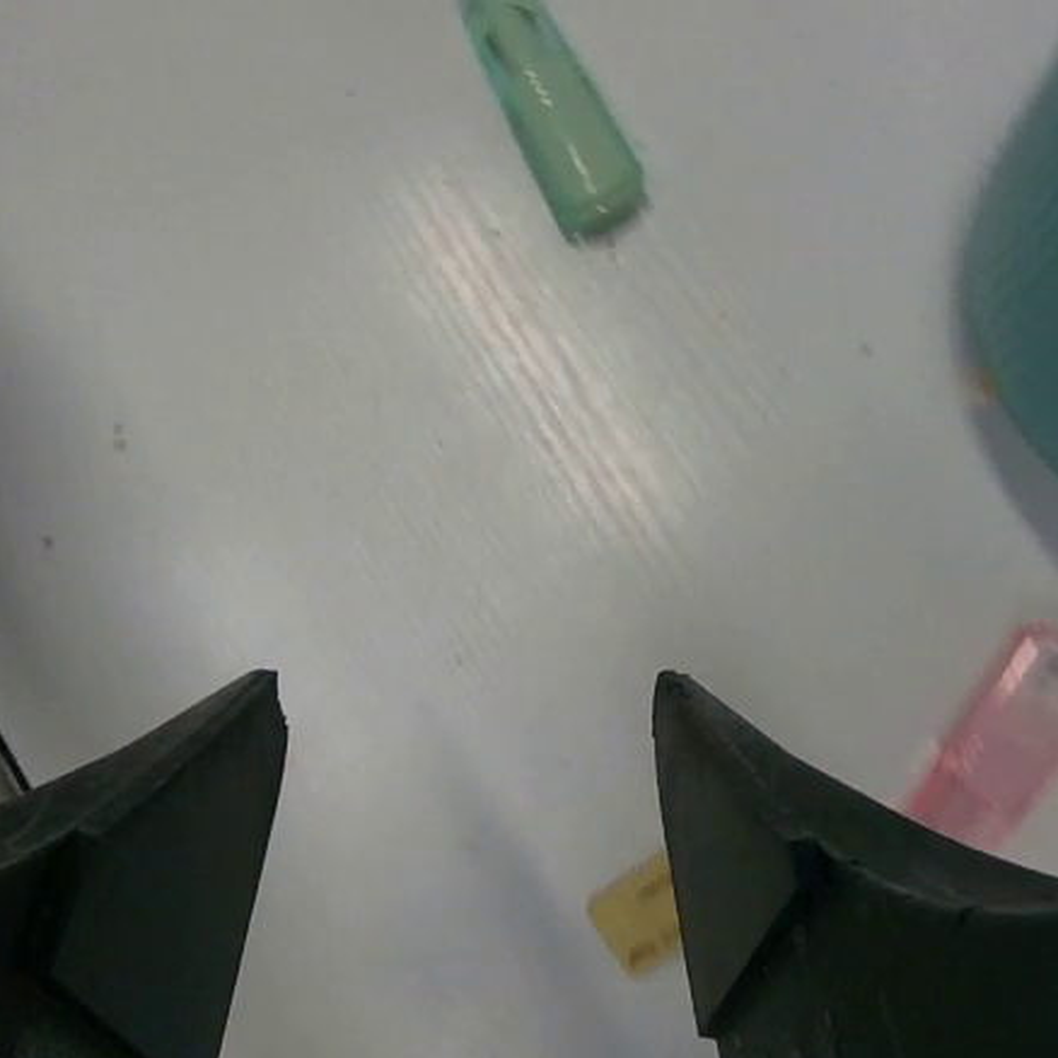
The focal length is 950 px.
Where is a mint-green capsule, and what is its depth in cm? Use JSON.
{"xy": [580, 155], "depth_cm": 26.3}
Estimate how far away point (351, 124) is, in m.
0.286
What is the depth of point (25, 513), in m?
0.296
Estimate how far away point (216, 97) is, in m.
0.293
